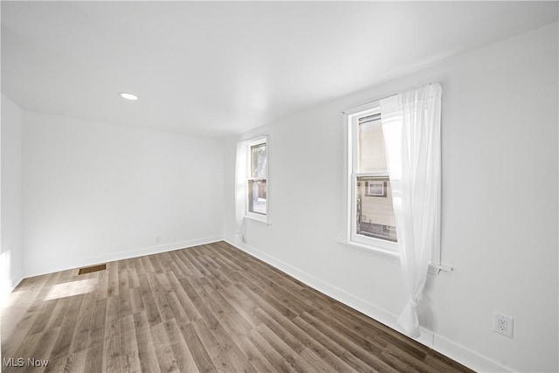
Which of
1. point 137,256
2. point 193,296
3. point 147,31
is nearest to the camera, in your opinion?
point 147,31

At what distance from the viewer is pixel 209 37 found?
1.47 meters

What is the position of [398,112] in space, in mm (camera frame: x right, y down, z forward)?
(1067, -664, 1938)

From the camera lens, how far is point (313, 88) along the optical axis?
2.28 metres

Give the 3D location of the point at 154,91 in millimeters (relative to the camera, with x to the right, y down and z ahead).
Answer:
(-1361, -1033, 2352)

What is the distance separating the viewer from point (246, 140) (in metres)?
4.14

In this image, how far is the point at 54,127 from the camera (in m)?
3.26

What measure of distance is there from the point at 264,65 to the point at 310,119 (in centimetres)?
120

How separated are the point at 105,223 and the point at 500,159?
5.09 meters

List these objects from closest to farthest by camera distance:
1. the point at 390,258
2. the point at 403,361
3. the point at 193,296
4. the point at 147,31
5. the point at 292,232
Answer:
the point at 147,31
the point at 403,361
the point at 390,258
the point at 193,296
the point at 292,232

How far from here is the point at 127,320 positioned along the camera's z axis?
2.15 m

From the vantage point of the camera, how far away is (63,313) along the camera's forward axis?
89.0 inches

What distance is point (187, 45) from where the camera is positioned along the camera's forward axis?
1.55 metres

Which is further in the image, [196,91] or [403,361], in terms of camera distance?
[196,91]

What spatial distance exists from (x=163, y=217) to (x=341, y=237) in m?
3.51

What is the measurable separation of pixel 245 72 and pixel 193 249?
3.69m

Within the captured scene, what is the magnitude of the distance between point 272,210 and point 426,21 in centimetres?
289

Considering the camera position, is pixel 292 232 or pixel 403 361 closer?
pixel 403 361

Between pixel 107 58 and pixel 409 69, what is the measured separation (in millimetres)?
2495

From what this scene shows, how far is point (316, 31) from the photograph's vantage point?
141cm

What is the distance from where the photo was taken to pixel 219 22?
4.35 ft

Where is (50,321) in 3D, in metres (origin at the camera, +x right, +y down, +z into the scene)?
(-2.23, 1.32, 2.11)
